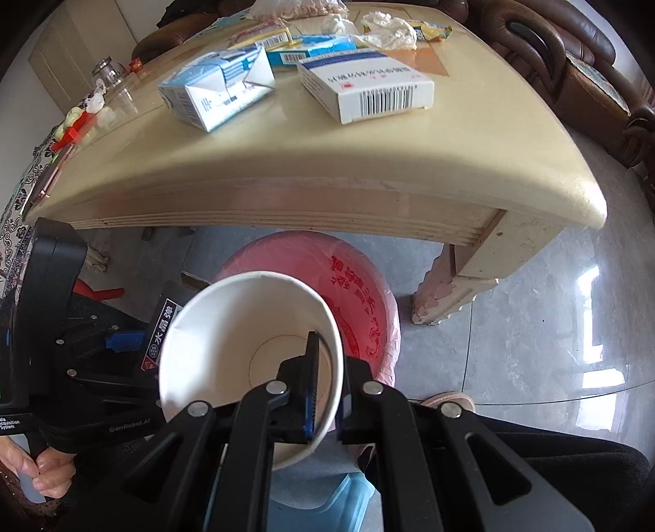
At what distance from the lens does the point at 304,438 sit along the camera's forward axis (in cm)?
6.3

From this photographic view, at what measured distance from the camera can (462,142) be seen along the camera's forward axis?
0.367 feet

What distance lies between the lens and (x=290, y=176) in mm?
141

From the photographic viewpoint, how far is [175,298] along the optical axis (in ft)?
0.594

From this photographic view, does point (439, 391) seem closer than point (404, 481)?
No

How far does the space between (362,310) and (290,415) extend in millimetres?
344

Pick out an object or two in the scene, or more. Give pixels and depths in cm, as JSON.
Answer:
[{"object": "white medicine box", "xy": [364, 90], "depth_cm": 10.2}, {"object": "worktop", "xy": [368, 172], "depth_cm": 12.8}, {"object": "blue-and-white carton", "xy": [216, 94], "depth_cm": 12.2}, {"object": "red paper cup", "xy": [249, 360], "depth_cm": 15.0}]

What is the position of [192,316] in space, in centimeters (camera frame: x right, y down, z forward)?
(-6.7, 2.0, 11.3)

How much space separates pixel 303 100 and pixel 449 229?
0.509ft

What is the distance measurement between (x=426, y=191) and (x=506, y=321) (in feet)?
1.808

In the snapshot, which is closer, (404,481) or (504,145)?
(404,481)

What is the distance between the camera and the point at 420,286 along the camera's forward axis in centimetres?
47.4

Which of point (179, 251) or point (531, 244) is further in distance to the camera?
point (179, 251)

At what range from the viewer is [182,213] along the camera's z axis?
0.789 ft

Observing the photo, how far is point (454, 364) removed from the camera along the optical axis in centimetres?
48.2

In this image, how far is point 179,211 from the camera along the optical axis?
0.237m

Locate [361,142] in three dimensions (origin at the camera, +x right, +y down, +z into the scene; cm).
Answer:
(2.0, -7.1, 12.0)

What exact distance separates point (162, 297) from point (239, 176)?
12.4 centimetres
